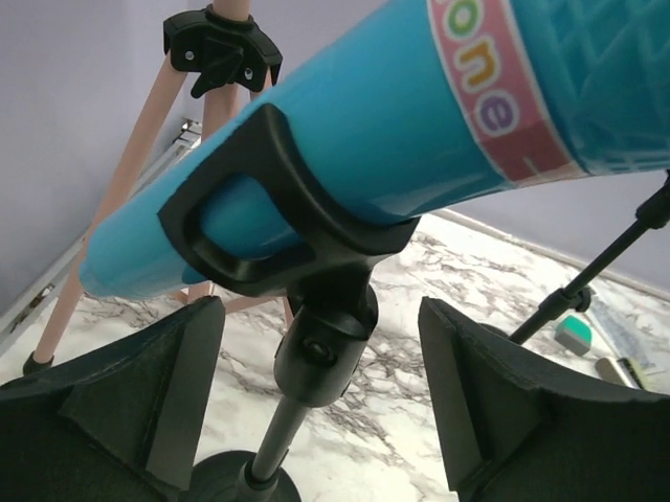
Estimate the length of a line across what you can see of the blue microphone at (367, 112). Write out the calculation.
True span ≈ 3.2 cm
Edge pixels: (348, 33), (395, 222)
Apparent span = √((395 − 348)² + (222 − 33)²) = 195 px
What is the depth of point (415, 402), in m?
0.45
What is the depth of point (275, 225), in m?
0.08
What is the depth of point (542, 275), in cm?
69.2
